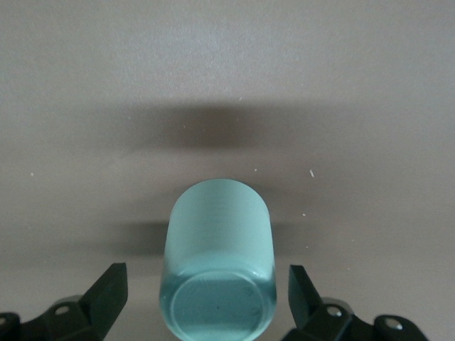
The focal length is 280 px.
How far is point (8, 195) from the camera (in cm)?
19.0
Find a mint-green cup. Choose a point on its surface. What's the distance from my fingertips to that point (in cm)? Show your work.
Where the fingertips would meet: pixel (211, 271), depth ≈ 16.4 cm
Mint-green cup: pixel (218, 290), depth ≈ 11.9 cm
Forward = object depth - fingertip depth = 11.9 - 16.4 = -4.5 cm
Right of the fingertips ≈ 0.6 cm
Down from the fingertips ≈ -0.8 cm
Total distance = sqrt(forward^2 + right^2 + down^2) = sqrt((-4.5)^2 + 0.6^2 + (-0.8)^2) = 4.6 cm
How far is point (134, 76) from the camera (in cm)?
17.0
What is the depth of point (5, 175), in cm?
18.6
